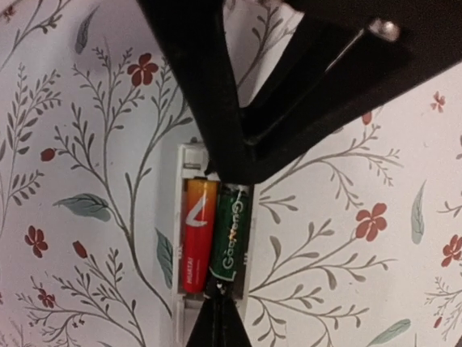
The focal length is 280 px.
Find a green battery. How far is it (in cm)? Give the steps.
Pixel: (232, 216)
Edges: (214, 230), (246, 234)
Size in the image = √((246 − 214)² + (234 − 230)²) = 32 px
Real size ≈ 1.1 cm
Distance = focal length × real size ÷ size in the image = 280 × 1.1 ÷ 32 = 9.6 cm
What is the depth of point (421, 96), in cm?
10.4
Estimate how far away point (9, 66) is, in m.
0.116
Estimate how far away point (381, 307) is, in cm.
11.4
